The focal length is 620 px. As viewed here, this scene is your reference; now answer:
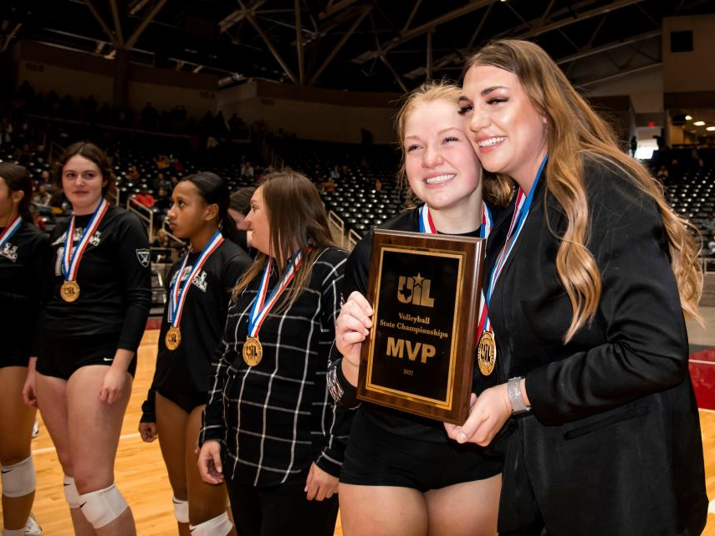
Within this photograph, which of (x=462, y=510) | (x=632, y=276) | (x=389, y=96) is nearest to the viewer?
(x=632, y=276)

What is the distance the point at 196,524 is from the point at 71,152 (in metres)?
1.54

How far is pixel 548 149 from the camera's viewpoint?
121 cm

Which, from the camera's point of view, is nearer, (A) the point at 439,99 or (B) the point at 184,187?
(A) the point at 439,99

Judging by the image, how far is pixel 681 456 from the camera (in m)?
1.07

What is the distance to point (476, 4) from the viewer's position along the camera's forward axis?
1791cm

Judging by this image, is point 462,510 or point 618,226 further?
point 462,510

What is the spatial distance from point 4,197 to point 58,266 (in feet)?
2.12

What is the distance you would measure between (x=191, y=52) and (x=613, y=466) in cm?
2058

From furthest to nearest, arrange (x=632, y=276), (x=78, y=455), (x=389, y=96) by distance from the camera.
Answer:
1. (x=389, y=96)
2. (x=78, y=455)
3. (x=632, y=276)

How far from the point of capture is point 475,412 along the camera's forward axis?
1.10 m

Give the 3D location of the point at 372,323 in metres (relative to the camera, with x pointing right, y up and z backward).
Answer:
(0.03, -0.11, -1.27)

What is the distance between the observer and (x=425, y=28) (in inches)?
782

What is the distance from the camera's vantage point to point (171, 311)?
247 centimetres

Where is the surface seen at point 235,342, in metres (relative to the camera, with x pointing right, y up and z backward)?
(-0.38, -0.23, -1.93)

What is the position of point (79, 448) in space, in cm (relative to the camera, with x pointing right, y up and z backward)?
(-102, -66, -225)

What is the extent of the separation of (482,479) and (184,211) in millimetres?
1634

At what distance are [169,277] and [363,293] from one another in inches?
61.2

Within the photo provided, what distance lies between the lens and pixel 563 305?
1.07m

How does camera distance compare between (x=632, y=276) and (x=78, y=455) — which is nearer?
(x=632, y=276)

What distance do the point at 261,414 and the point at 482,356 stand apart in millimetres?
789

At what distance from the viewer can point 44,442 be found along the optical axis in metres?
4.37

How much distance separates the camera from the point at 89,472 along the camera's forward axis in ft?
7.37
